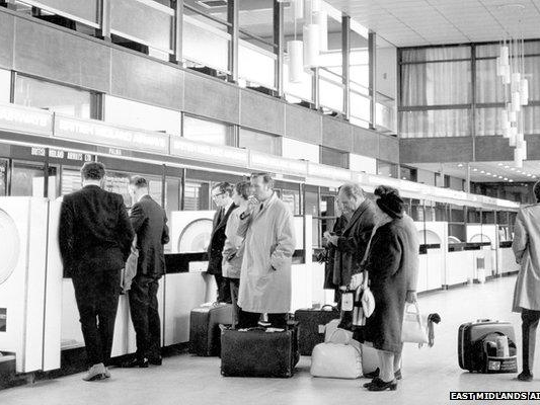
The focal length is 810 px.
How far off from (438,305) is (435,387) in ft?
22.9

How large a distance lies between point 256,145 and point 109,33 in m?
4.79

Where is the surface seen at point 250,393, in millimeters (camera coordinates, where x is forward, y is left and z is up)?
(5510, 132, -1307)

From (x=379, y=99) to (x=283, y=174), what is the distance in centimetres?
1252

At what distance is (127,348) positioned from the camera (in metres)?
6.71

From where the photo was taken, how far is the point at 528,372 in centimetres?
587

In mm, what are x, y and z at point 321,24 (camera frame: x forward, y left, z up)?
(9127, -585, 2013)

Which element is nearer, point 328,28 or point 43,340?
point 43,340

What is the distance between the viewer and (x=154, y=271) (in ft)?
22.0

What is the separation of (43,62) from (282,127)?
6507 millimetres

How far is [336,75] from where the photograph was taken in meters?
17.9

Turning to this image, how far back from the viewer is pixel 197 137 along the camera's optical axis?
1284 centimetres

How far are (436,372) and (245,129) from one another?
27.6 ft

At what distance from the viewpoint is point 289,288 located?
20.4 feet

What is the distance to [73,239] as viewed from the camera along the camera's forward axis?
585cm

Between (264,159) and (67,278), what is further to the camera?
(264,159)

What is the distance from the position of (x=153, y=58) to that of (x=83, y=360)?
6071mm

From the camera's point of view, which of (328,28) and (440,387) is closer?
(440,387)

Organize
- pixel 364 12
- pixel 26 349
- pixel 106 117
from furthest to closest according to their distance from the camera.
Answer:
pixel 364 12, pixel 106 117, pixel 26 349

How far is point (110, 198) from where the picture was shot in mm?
5980

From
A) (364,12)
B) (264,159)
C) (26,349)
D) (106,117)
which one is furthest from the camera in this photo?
(364,12)

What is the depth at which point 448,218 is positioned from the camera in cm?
1980

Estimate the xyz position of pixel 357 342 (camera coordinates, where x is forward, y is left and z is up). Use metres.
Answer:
(6.19, -0.67, -1.08)
